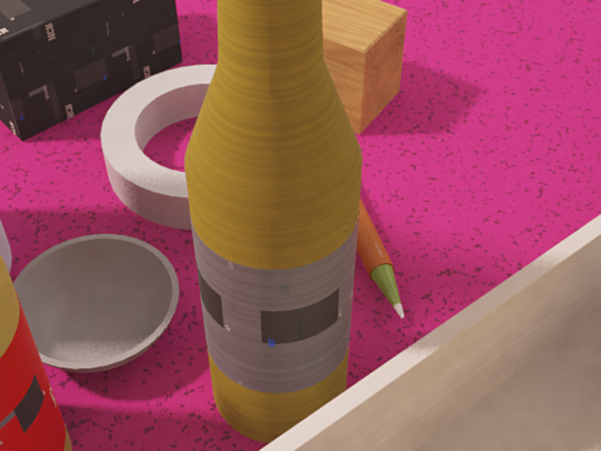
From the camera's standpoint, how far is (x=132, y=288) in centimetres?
42.5

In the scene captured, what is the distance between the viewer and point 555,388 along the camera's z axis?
1.281ft

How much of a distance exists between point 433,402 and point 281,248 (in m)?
0.108

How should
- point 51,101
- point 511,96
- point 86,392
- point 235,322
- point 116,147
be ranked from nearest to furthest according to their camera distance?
point 235,322 < point 86,392 < point 116,147 < point 51,101 < point 511,96

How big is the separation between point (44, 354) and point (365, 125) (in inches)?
8.99

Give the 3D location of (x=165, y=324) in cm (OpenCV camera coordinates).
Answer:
(-6.0, 4.4, 38.8)

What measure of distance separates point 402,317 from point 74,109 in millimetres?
239

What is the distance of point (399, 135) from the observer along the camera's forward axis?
512 mm

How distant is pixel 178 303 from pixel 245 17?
215mm

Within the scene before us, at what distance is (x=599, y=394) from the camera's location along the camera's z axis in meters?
0.389

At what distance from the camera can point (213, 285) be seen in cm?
31.1

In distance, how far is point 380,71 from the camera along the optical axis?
0.499 m

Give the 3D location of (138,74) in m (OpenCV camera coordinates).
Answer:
(-0.100, -0.093, 0.540)

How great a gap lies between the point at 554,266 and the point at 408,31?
28.2cm

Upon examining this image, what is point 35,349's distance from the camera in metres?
0.320

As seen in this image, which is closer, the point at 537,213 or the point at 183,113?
the point at 537,213

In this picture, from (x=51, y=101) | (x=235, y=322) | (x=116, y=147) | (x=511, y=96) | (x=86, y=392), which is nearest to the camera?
(x=235, y=322)

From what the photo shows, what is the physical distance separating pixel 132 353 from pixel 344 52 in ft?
0.669

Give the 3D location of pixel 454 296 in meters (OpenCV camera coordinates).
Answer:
(0.076, 0.035, 0.430)

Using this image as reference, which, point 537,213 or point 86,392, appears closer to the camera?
point 86,392

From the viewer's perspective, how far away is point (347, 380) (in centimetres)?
39.7

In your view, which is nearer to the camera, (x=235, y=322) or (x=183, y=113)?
(x=235, y=322)

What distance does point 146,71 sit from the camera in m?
0.543
